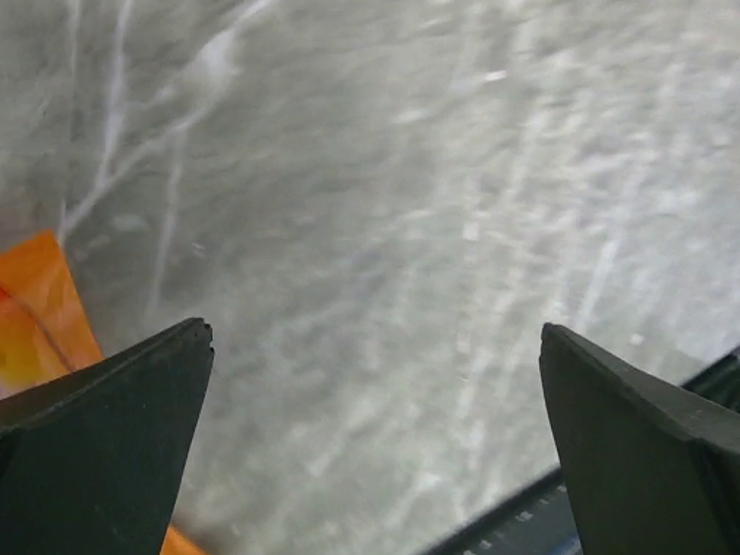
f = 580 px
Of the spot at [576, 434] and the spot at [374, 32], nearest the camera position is the spot at [576, 434].
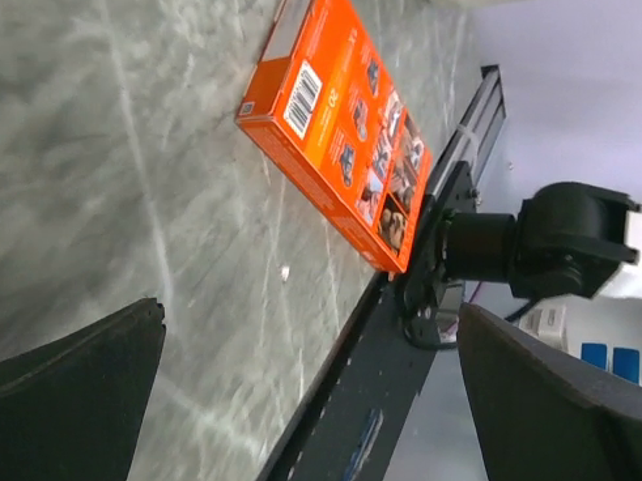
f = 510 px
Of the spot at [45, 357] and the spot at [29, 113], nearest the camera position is the spot at [45, 357].
